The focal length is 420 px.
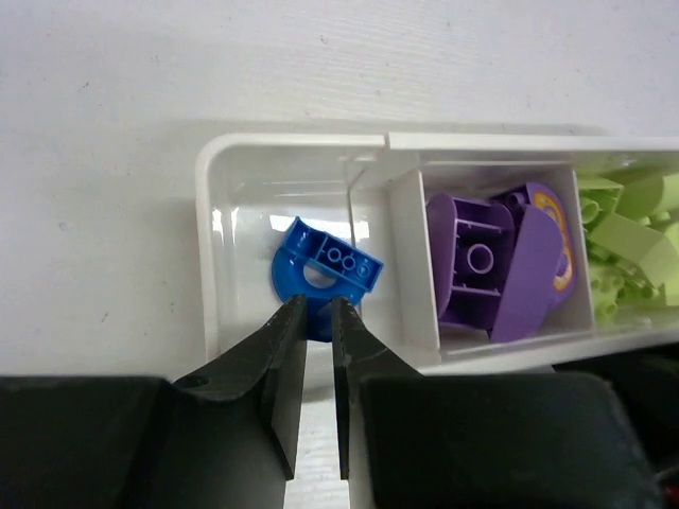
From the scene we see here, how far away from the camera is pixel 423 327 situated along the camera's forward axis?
0.626 feet

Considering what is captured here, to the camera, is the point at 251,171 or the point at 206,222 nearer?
the point at 206,222

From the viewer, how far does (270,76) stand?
0.712ft

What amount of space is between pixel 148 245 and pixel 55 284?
0.137 feet

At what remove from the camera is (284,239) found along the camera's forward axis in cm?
19.9

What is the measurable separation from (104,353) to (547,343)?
0.648ft

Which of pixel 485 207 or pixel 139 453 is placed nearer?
pixel 139 453

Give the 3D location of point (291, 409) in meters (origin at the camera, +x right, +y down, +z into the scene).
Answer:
(-0.013, 0.037, 0.103)

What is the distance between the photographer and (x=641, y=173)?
0.221m

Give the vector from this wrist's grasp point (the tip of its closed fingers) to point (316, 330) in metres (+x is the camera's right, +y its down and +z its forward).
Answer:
(-0.004, 0.010, 0.007)

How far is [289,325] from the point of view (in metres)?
0.112

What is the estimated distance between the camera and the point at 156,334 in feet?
0.625

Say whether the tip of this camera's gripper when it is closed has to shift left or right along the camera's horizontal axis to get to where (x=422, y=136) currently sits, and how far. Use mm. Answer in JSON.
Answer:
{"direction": "right", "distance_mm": 38}

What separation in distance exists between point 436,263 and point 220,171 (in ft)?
0.328

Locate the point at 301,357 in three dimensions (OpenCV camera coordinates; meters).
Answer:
(-0.013, 0.031, 0.133)

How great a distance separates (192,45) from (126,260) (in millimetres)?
113

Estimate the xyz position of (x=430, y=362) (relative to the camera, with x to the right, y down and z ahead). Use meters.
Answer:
(0.035, 0.041, 0.167)

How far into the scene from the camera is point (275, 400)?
0.075 metres

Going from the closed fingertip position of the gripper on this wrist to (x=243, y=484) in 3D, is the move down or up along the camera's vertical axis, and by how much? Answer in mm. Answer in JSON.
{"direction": "down", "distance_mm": 18}

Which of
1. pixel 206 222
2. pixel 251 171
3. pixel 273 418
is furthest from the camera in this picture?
pixel 251 171

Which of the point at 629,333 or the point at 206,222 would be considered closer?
the point at 206,222

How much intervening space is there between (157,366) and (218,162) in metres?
0.100

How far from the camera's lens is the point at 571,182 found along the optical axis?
0.210 m

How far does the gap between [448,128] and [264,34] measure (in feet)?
0.375

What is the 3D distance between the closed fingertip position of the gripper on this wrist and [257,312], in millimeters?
63

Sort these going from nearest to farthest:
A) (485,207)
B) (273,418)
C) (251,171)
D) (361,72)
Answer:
(273,418)
(251,171)
(485,207)
(361,72)

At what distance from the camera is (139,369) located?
18.7cm
